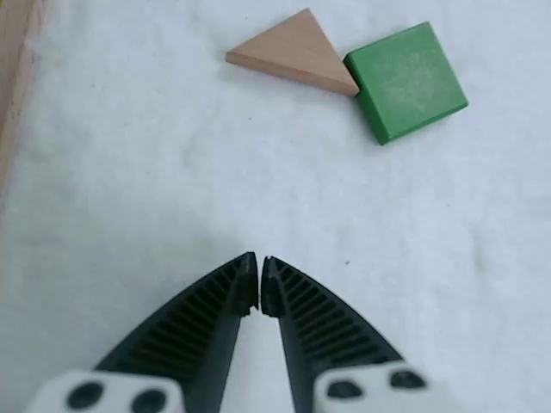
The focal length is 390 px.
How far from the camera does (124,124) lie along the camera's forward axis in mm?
132

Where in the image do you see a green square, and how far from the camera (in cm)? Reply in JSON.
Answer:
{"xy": [405, 82], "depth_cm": 14.0}

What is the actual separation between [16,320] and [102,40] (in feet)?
0.317

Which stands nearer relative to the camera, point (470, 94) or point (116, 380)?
point (116, 380)

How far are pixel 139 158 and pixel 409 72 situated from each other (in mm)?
100

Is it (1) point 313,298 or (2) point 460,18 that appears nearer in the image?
(1) point 313,298

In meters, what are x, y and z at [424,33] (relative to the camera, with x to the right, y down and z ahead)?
(0.051, -0.063, 0.142)

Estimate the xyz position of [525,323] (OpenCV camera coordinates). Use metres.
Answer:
(0.092, 0.044, 0.148)

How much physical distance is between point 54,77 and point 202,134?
0.052 meters

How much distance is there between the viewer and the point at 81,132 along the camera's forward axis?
0.131 m

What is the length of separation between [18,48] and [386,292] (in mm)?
146

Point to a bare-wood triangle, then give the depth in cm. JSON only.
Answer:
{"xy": [294, 52], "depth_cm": 13.5}

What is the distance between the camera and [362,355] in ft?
0.276

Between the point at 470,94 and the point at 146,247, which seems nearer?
the point at 146,247

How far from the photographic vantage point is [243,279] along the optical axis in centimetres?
11.2

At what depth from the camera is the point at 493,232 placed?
0.150 metres

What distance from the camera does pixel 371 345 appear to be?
8.7 cm

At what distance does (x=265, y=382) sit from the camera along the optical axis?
134 mm

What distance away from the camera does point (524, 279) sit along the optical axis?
15.0 centimetres
